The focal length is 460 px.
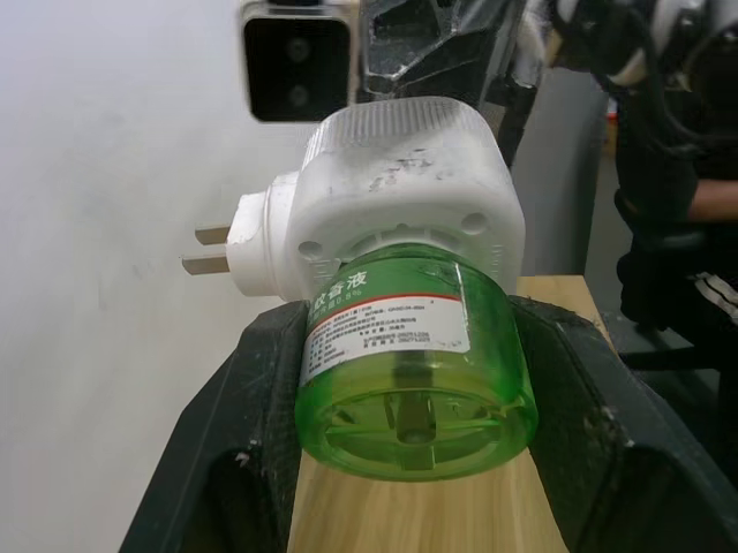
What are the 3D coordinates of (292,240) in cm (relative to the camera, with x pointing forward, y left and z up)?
(9.5, 1.6, 0.7)

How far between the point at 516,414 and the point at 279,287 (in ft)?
0.211

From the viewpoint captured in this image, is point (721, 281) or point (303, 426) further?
point (721, 281)

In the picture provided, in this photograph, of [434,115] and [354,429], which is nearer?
[354,429]

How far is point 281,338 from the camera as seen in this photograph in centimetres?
7.3

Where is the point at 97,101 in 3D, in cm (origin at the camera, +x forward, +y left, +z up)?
(28.3, 17.2, 10.9)

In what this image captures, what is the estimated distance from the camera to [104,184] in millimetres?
288

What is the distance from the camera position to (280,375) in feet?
0.223

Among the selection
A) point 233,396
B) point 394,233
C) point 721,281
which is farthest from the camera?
point 721,281

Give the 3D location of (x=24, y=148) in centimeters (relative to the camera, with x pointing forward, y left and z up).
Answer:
(23.8, 18.3, 6.7)

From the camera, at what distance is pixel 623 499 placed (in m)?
0.060

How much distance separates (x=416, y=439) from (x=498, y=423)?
0.013m

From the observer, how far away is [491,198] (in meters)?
0.088

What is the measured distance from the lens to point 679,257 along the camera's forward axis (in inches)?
34.95

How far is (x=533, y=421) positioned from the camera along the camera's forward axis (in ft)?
0.235

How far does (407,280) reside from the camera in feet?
0.259

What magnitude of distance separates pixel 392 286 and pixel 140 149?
0.305 metres

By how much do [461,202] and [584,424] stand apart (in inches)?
1.76

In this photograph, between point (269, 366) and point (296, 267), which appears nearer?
point (269, 366)

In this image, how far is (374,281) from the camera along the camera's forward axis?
8.0 cm

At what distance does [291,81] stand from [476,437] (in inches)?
4.38

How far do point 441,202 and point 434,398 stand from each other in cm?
3.8

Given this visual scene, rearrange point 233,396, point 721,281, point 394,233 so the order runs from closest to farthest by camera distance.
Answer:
1. point 233,396
2. point 394,233
3. point 721,281
